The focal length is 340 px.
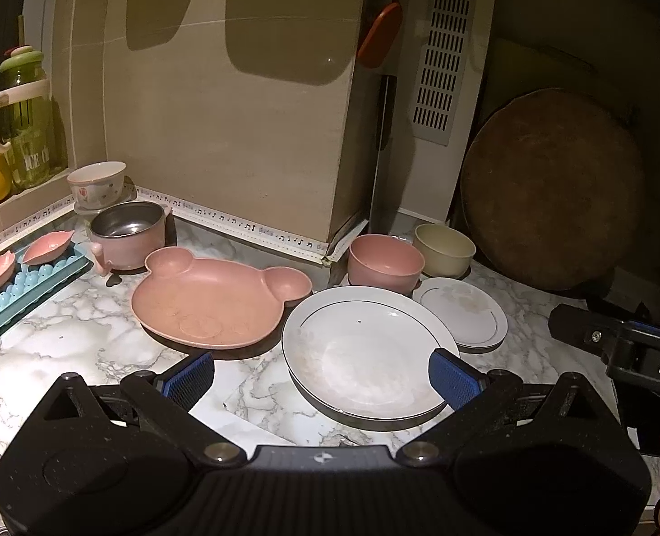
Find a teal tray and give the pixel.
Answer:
[23,295]

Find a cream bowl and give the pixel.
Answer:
[445, 248]

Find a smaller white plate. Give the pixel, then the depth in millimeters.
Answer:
(466,309), 509 millimeters

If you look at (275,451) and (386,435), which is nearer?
(275,451)

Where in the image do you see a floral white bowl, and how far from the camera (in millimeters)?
[98,182], 449 millimeters

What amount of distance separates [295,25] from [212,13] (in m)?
0.14

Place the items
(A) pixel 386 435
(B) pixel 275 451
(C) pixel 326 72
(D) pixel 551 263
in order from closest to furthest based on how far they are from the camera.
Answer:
1. (B) pixel 275 451
2. (A) pixel 386 435
3. (C) pixel 326 72
4. (D) pixel 551 263

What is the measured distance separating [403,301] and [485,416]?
1.270ft

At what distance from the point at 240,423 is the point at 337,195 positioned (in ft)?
0.98

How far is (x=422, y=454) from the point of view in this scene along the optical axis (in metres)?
0.06

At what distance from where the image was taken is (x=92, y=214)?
0.47 metres

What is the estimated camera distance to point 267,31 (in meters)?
0.34

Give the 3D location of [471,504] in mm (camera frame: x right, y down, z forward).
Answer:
(24, 40, 43)

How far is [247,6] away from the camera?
1.085ft

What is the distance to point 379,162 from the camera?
523mm

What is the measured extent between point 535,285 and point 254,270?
53.8 cm

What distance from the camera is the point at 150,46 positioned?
1.322 ft

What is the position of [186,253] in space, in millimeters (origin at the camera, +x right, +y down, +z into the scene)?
(-215, -23, 479)

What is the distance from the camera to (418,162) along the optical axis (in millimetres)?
602

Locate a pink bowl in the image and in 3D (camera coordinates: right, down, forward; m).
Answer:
(386, 258), at (0.095, -0.016, 0.560)

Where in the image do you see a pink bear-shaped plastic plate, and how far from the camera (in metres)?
(213, 300), 0.443 metres

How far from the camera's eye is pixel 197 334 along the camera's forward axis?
38.8cm

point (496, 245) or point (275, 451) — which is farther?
point (496, 245)
